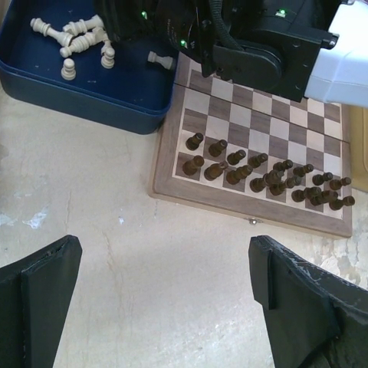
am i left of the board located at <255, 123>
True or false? True.
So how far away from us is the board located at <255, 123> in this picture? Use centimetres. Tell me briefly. The camera is 44.3 centimeters from the board located at <255, 123>.
